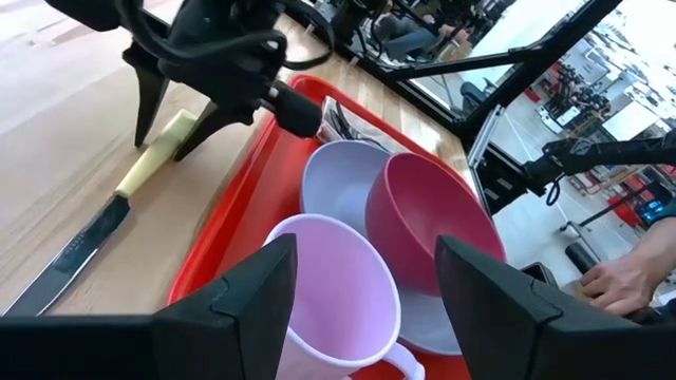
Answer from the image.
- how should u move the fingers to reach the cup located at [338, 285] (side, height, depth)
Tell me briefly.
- The cup located at [338, 285] is 12 mm to the left, 81 mm down and 98 mm forward.
